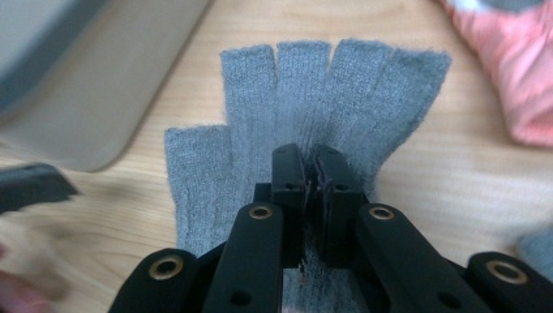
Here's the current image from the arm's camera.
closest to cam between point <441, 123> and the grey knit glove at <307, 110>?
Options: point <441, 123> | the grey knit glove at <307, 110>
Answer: the grey knit glove at <307, 110>
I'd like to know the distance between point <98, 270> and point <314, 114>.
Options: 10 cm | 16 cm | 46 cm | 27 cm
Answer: 16 cm
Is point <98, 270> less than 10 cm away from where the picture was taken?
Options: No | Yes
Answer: No
